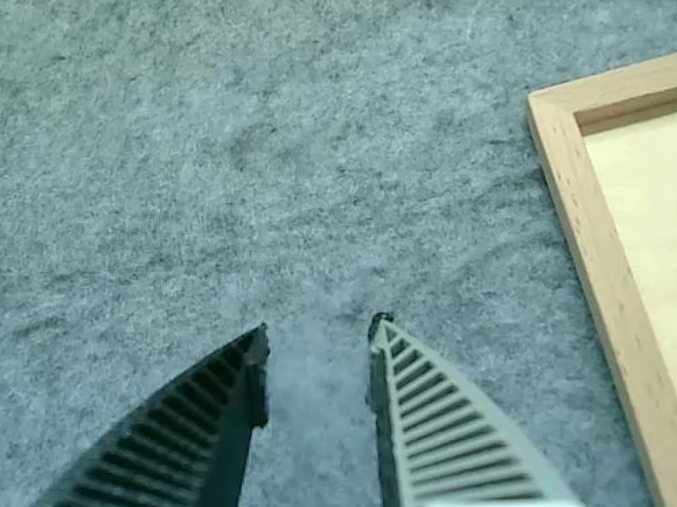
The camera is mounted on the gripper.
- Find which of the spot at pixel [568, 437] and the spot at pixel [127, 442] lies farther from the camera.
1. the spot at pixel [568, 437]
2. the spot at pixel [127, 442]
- 1. the spot at pixel [568, 437]
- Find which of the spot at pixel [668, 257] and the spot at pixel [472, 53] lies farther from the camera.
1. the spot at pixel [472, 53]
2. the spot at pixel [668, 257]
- 1. the spot at pixel [472, 53]
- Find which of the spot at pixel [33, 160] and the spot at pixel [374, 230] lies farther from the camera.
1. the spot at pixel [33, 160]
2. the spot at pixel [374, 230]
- 1. the spot at pixel [33, 160]
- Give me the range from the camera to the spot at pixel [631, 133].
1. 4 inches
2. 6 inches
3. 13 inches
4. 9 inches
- 2. 6 inches
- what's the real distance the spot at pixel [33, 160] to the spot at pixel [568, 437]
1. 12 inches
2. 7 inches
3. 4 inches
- 2. 7 inches
